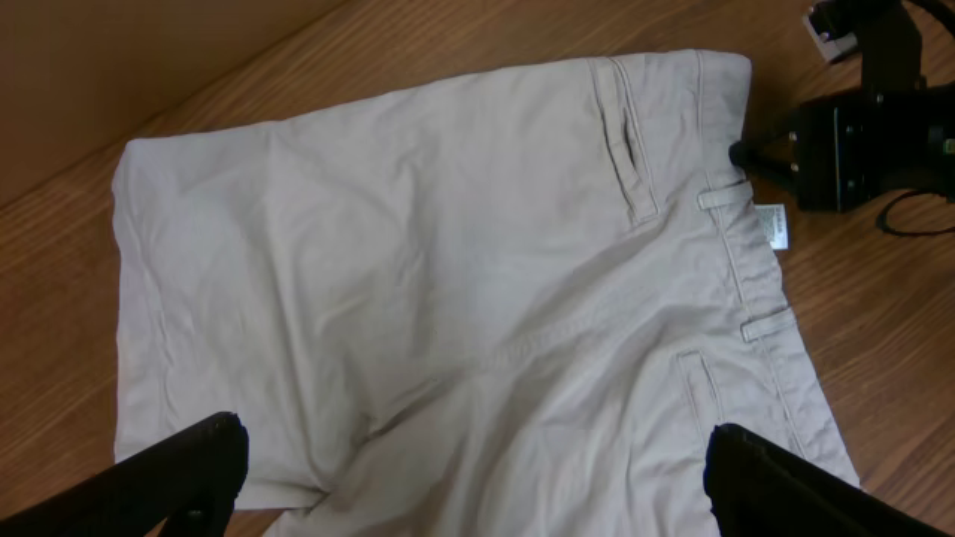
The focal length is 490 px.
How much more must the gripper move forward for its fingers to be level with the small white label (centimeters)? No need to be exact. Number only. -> 30
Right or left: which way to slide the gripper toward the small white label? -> right
